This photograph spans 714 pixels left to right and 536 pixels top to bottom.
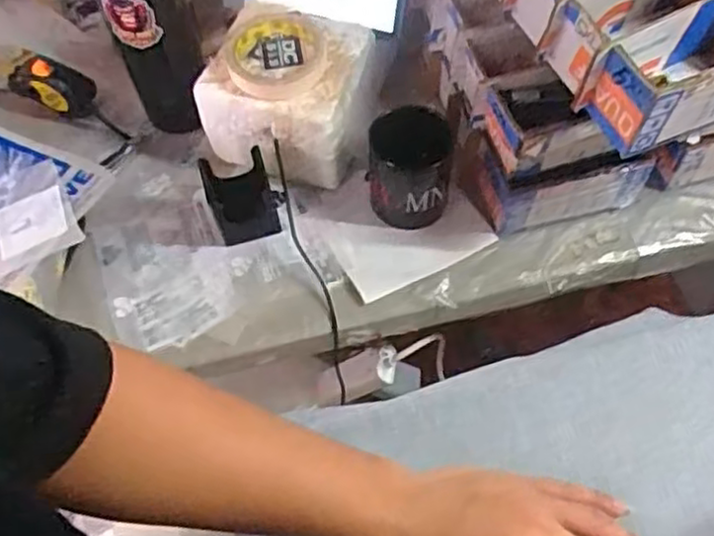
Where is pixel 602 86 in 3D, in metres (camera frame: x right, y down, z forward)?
(0.192, -0.141, 0.542)

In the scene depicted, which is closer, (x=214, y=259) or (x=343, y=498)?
(x=343, y=498)

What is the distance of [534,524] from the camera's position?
403mm

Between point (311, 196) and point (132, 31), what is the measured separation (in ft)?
0.748

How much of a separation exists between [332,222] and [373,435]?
0.293m

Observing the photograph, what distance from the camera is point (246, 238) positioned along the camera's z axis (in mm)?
725

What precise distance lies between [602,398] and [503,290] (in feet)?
0.712

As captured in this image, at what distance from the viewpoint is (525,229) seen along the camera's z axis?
71.3cm

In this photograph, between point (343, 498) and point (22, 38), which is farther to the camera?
point (22, 38)

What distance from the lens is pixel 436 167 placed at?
65.3 cm

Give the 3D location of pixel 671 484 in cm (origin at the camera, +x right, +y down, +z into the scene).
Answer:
(20.8, 14.3, 46.6)

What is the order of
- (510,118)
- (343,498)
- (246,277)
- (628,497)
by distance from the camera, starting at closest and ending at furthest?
1. (343,498)
2. (628,497)
3. (510,118)
4. (246,277)

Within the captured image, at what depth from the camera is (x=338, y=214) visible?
0.745 metres

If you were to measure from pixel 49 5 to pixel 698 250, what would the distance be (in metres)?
0.772

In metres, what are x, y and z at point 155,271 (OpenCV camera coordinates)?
(-0.195, 0.003, 0.718)

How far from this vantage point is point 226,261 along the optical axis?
0.715 meters

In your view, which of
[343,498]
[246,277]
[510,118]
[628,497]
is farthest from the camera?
[246,277]

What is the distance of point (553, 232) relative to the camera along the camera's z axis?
71.5 centimetres

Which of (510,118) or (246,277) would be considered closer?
(510,118)

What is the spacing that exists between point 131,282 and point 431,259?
28.9cm

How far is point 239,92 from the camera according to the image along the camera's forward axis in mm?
674

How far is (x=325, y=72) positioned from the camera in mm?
688

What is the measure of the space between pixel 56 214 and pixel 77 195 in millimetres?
29
